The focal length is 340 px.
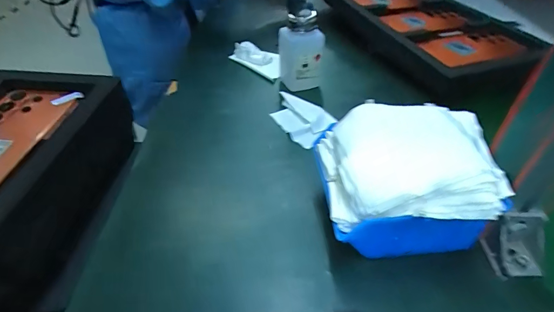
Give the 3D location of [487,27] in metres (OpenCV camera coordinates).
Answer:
(0.341, -0.208, 0.553)

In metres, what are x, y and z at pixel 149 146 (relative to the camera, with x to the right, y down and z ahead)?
(-0.159, -0.012, 0.425)

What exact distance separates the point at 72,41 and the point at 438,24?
0.90 meters

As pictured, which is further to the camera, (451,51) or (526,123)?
(451,51)

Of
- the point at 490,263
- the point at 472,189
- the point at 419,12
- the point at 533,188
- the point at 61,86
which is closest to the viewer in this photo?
the point at 472,189

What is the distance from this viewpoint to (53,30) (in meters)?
0.90

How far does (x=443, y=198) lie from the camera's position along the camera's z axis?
0.24 m

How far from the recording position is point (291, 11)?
0.45m

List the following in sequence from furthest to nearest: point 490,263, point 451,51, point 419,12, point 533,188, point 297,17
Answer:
point 419,12
point 451,51
point 297,17
point 490,263
point 533,188

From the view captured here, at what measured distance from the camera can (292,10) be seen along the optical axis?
454mm

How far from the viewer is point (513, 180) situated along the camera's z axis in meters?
0.27

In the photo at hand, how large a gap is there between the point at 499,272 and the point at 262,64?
445 millimetres

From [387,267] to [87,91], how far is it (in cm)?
36.3

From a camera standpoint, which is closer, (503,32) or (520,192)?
(520,192)

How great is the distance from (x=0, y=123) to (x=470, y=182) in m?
0.42

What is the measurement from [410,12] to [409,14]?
0.01m

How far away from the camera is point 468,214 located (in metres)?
0.24

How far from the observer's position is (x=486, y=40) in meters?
0.54

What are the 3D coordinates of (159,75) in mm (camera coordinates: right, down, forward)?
(-313, -214, 910)

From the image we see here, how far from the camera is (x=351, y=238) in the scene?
265mm

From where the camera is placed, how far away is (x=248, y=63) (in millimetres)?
593

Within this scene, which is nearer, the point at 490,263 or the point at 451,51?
the point at 490,263

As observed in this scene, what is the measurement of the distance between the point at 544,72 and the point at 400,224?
0.478ft
